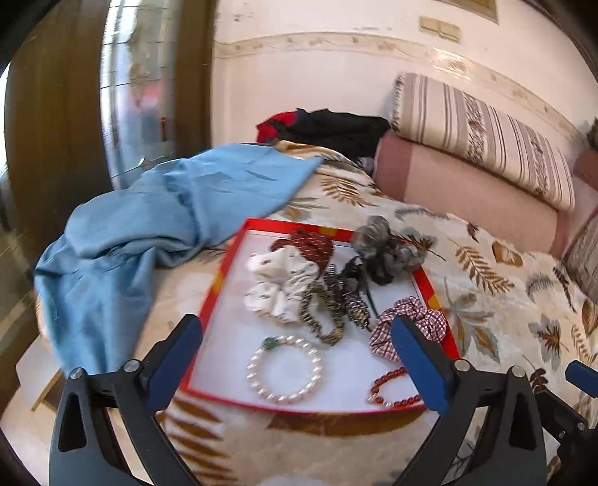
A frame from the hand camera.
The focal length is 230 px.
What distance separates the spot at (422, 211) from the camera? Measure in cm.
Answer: 54.3 centimetres, roughly.
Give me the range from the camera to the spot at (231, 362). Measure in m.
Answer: Its depth is about 0.189 metres.
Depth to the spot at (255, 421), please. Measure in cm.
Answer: 14.9 centimetres or so.
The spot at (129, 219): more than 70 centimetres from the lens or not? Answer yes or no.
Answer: no
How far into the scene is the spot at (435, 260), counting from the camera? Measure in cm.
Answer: About 36.7 centimetres.
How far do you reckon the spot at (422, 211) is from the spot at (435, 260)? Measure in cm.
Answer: That's roughly 22.9 centimetres.
